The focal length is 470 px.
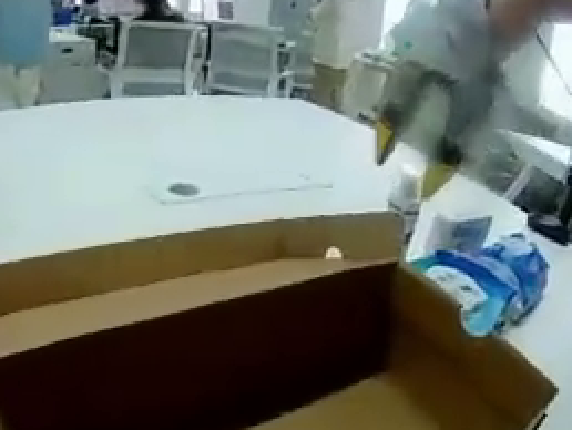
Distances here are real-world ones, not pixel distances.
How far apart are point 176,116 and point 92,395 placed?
816mm

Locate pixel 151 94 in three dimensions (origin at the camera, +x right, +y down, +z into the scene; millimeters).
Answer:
(-731, -718, 2568)

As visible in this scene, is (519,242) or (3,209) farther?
(519,242)

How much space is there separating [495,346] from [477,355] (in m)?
0.02

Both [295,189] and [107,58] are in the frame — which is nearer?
[295,189]

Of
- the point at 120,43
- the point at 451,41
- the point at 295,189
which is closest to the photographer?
the point at 451,41

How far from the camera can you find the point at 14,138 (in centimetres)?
72.2

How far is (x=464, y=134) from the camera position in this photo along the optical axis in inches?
15.49

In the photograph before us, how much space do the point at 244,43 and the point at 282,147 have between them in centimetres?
250.1

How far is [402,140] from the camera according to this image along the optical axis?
444 millimetres

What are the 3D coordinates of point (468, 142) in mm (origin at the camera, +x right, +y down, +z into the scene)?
(166, -70, 396)

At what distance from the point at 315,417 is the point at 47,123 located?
2.574 ft

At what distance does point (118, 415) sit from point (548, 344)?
46.4 centimetres

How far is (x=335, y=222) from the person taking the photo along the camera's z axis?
0.41 m

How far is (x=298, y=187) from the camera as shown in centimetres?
69.4

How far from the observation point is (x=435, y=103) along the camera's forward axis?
400 millimetres

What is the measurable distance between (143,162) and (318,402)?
0.48 metres

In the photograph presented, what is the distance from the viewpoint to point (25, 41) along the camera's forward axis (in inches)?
87.92

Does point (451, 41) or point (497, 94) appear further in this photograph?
point (497, 94)

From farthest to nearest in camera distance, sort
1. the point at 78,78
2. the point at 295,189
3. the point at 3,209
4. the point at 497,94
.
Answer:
the point at 78,78, the point at 295,189, the point at 3,209, the point at 497,94

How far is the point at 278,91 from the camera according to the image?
3124mm

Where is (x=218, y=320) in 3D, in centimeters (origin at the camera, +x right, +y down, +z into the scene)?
(-3.7, 5.8, 25.2)

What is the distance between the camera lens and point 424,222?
68.2 centimetres
